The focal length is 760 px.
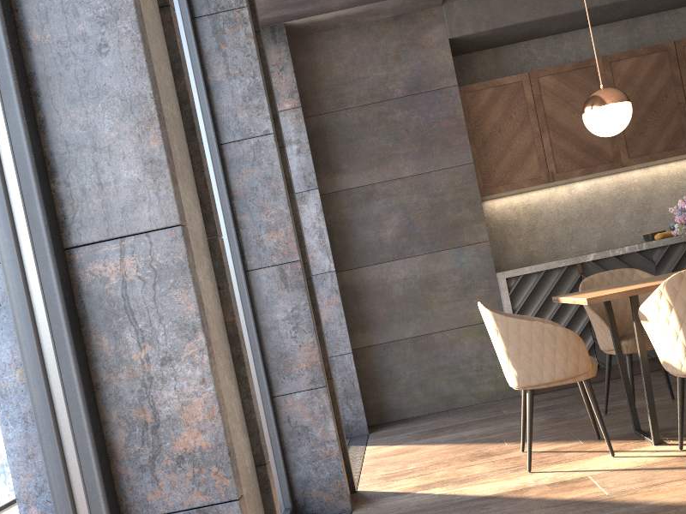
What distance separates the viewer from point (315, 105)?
5.85 meters

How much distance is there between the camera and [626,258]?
218 inches

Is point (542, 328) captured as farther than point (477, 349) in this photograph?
No

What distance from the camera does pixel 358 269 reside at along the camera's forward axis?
18.9 ft

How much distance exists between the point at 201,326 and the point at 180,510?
0.40 m

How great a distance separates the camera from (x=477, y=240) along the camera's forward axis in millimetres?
5710

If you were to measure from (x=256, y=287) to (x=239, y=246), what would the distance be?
0.67 ft

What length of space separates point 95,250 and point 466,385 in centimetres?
439

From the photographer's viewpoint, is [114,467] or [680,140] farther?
[680,140]

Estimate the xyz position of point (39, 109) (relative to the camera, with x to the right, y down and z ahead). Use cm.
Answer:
(-65, -31, 167)

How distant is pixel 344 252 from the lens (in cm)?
578

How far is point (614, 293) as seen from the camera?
10.9 ft

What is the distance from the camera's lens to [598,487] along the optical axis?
306cm

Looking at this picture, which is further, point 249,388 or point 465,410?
point 465,410

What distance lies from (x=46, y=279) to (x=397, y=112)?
14.7 ft

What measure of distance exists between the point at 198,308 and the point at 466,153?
439 centimetres

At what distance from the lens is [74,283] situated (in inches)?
65.0

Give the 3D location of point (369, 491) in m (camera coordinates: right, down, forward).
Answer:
(0.13, 1.19, 3.78)

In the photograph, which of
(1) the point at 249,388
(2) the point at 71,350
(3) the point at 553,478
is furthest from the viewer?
(3) the point at 553,478

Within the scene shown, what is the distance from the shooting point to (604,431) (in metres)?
3.47

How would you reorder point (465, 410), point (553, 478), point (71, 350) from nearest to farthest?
point (71, 350)
point (553, 478)
point (465, 410)

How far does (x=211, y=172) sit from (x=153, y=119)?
6.03 ft

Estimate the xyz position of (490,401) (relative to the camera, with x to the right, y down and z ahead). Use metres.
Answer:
(1.12, 1.10, 5.64)
